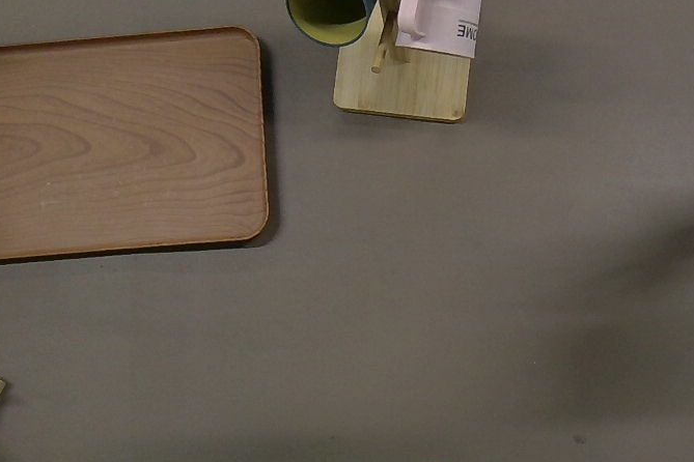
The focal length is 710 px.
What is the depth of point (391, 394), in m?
0.841
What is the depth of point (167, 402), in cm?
83.7
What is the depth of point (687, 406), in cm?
84.2
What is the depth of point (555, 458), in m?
0.837
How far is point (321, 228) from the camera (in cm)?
85.5
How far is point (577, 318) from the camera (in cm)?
84.8
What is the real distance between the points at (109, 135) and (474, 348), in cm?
50.9
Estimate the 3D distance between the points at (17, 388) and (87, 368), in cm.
8.7
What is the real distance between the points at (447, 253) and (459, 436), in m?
0.218
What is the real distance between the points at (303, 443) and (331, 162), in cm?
34.0
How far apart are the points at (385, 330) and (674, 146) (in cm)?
42.0
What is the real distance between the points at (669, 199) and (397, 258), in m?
0.337
